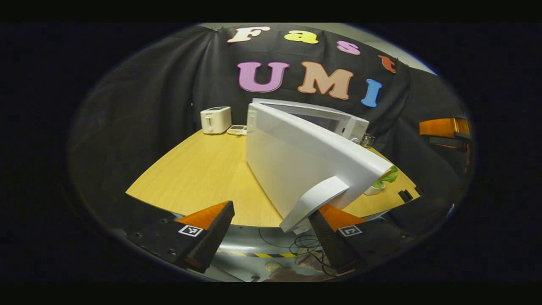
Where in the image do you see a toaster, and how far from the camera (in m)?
(216,120), 0.625 m

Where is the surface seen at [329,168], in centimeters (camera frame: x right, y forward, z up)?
(6.1, 13.1, -1.6)

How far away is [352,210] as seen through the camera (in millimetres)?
291

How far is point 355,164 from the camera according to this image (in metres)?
0.10

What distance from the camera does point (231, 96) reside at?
781 millimetres

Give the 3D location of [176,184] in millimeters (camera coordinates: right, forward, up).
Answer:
(-264, 304, -94)

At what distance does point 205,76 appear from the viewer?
0.67 m

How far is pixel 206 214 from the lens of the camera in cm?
10.2

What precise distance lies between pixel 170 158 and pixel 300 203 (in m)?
0.50

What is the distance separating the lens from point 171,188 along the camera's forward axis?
284mm

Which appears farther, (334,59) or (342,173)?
(334,59)

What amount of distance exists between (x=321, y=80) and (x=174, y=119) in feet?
3.14

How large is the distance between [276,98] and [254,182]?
0.64 m

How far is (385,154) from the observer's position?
0.93 m

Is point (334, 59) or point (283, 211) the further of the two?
point (334, 59)

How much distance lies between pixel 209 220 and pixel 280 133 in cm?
16.8

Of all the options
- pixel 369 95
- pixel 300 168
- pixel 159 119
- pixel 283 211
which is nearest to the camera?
pixel 300 168

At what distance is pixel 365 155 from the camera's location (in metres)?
0.10
